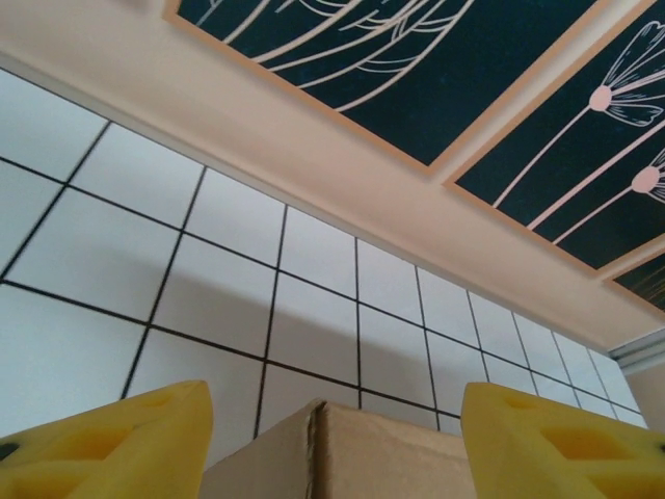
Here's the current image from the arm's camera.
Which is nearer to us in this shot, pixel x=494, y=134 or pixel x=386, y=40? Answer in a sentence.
It looks like pixel x=386, y=40 is nearer.
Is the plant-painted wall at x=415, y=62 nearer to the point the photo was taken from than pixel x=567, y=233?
yes
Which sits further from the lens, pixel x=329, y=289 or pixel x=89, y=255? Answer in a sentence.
Pixel x=329, y=289 is the farther one.
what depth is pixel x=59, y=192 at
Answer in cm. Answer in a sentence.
Pixel x=59, y=192 sits about 33.3 cm away.
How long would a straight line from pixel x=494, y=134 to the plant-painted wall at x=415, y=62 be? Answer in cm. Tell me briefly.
12.7 cm or so.
